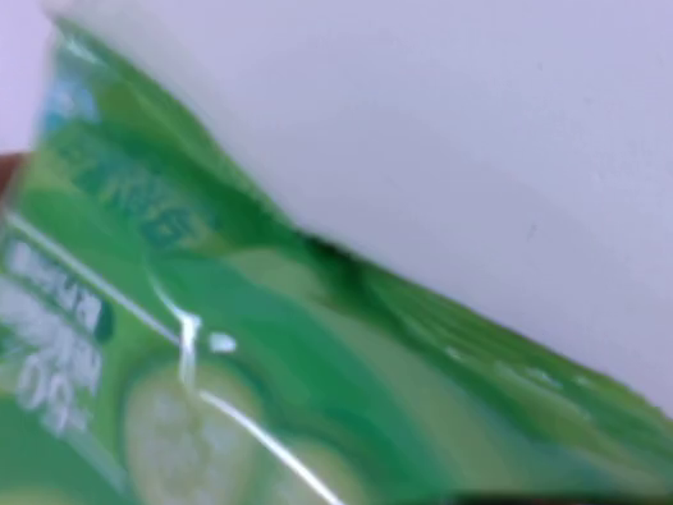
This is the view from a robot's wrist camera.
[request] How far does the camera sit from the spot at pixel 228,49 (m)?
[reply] The camera is 0.295 metres from the spot at pixel 228,49.
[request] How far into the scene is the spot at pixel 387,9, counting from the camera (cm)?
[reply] That's 24.0 centimetres.
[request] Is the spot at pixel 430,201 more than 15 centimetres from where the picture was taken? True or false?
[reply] True.
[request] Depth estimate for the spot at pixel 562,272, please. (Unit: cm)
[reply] Somewhere near 22.7 centimetres.
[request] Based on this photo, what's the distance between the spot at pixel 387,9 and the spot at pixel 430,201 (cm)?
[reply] About 6.0 centimetres.
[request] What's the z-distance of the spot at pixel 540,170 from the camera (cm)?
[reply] 22.1 centimetres, roughly.
